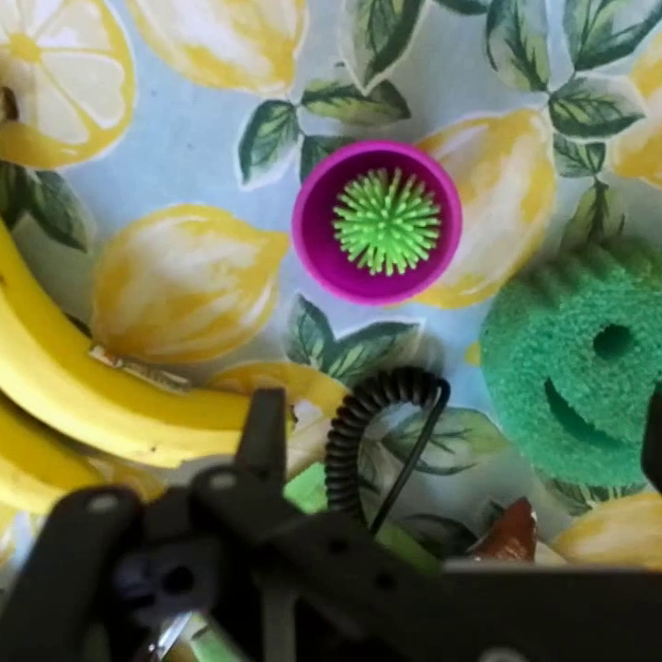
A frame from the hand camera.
Answer with the object that is smaller in real life, the purple cup or the small green spiky ball. Return JSON.
=> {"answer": "small green spiky ball"}
Going by the photo, to move the round green smiley sponge to where the small green spiky ball is, would you go right or left? Return JSON.
=> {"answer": "left"}
Answer right or left: where is the round green smiley sponge relative to the purple cup in the photo? Return JSON.
=> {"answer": "right"}
